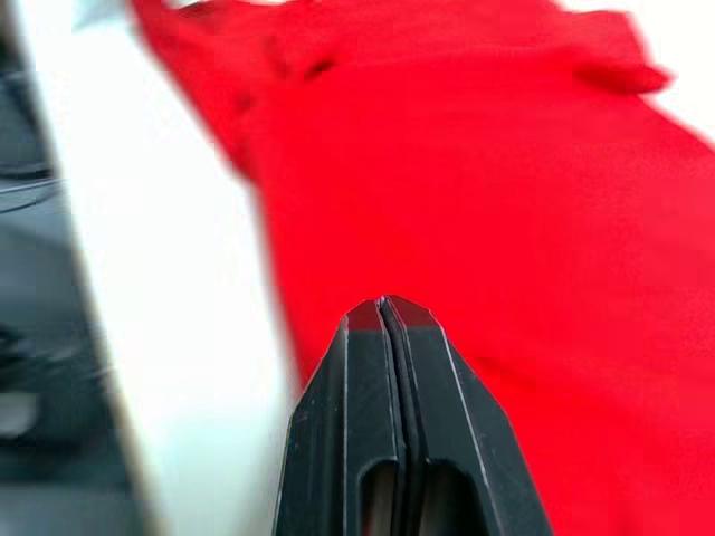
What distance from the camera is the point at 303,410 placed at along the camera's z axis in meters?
0.064

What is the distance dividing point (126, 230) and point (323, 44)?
167 mm

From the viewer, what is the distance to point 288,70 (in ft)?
0.829

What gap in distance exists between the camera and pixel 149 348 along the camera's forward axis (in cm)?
14.5

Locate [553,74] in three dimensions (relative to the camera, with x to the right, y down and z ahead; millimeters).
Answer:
(117, -111, 257)

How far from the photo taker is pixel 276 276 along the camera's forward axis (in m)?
0.157

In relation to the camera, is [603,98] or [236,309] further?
[603,98]

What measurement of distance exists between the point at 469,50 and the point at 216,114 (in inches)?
6.12

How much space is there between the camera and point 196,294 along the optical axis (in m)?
0.159

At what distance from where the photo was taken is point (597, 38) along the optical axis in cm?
28.1

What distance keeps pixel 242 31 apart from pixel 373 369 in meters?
0.274

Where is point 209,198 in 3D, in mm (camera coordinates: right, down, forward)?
(-63, -27, 189)

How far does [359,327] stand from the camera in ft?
0.245

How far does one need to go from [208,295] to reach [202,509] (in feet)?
0.230

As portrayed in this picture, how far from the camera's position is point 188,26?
28.1 centimetres

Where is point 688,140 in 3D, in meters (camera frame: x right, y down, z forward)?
(0.171, -0.063, 0.223)

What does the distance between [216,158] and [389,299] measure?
14.8cm

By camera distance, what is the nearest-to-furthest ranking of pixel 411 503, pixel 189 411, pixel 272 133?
pixel 411 503
pixel 189 411
pixel 272 133

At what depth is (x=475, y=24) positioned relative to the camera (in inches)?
11.42

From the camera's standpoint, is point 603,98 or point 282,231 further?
point 603,98

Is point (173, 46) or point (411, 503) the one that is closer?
point (411, 503)

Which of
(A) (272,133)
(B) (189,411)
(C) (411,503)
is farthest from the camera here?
(A) (272,133)
